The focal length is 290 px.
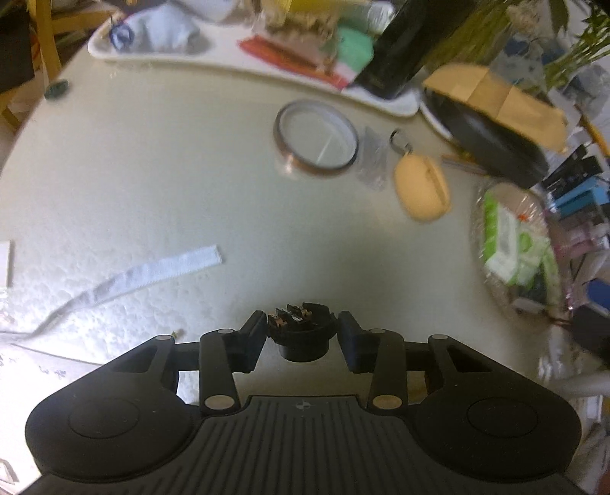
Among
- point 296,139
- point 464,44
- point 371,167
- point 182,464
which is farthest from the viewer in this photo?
point 464,44

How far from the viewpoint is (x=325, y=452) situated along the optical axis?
0.152 ft

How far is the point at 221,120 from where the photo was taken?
0.230 meters

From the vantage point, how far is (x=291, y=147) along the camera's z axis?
246mm

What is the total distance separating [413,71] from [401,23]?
2.68 inches

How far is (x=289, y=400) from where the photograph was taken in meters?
0.062

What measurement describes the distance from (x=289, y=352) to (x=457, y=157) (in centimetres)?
36.6

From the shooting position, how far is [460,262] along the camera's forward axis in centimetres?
28.2

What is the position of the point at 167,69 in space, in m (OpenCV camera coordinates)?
(-0.142, -0.195, 0.228)

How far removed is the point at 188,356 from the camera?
0.284 ft

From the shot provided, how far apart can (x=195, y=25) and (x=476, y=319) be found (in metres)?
0.450

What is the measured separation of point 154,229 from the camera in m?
0.184

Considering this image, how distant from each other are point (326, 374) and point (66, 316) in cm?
19.4

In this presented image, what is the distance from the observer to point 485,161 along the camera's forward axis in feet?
1.050

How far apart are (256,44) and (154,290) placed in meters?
0.293

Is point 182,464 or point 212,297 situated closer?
point 182,464

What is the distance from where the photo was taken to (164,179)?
19.7cm

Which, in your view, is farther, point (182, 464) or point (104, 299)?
point (104, 299)

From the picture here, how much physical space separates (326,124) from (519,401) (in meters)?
0.282

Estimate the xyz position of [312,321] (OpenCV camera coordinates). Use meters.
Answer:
(0.005, 0.033, 0.135)

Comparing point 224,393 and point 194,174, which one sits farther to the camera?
point 194,174

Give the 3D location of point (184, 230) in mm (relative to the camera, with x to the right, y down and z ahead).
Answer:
(-85, -17, 192)

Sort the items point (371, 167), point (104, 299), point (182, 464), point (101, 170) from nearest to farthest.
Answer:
point (182, 464) < point (104, 299) < point (101, 170) < point (371, 167)
